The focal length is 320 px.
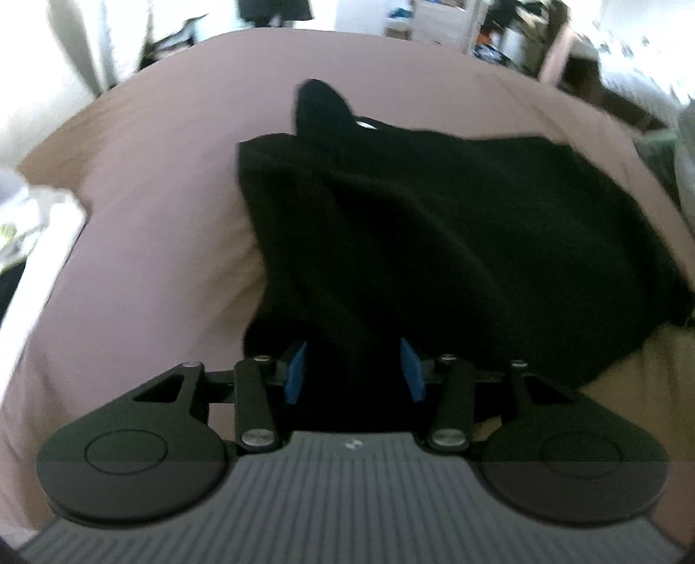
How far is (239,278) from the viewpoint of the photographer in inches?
6.89

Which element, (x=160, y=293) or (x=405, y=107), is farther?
(x=405, y=107)

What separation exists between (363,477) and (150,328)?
0.147 metres

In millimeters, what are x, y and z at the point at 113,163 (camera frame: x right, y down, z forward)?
(-219, -114, 224)

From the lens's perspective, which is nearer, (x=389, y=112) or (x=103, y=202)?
(x=103, y=202)

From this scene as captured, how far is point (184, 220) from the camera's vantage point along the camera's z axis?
19.6cm

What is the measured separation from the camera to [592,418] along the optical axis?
0.058m

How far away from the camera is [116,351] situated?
139mm

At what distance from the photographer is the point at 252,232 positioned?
195 mm

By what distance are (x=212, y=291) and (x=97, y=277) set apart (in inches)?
3.40

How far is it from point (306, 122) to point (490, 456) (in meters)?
0.250

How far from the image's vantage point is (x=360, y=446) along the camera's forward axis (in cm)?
6.3

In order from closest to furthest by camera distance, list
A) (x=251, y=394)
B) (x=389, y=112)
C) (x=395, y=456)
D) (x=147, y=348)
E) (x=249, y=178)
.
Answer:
(x=395, y=456) → (x=251, y=394) → (x=147, y=348) → (x=249, y=178) → (x=389, y=112)

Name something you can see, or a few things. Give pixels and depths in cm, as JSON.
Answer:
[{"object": "bed", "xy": [143, 208], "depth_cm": 19.8}]

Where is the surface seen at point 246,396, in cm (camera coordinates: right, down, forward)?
(-2.8, 2.9, 8.0)

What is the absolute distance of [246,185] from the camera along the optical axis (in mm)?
197

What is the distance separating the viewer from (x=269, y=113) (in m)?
0.293

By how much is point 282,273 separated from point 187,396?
8.9 cm
